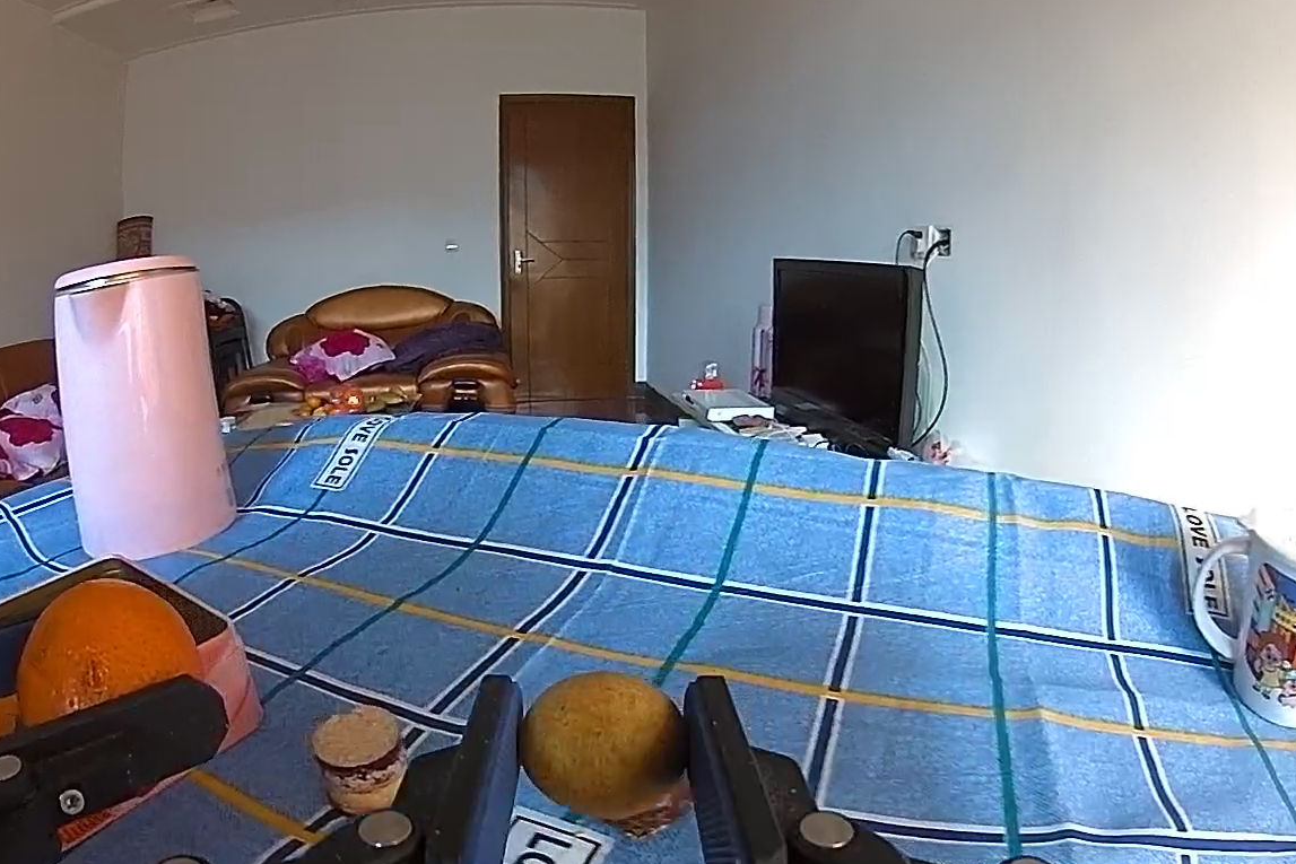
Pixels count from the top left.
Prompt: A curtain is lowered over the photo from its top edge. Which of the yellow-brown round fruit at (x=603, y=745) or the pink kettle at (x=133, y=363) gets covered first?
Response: the pink kettle

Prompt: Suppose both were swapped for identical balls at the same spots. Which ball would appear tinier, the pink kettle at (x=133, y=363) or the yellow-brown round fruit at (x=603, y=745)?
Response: the pink kettle

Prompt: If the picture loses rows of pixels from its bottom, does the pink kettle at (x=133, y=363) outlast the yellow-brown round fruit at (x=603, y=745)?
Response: yes

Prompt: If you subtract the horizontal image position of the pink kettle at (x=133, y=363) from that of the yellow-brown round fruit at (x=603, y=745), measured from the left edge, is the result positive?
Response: yes

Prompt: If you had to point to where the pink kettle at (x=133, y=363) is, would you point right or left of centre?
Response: left

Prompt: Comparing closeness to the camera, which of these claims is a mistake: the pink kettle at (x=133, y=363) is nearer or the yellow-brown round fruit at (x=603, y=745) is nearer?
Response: the pink kettle is nearer

